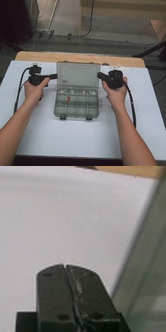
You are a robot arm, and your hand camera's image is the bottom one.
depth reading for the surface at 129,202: 37.3 cm
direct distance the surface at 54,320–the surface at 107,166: 39.3 cm
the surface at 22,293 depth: 19.4 cm
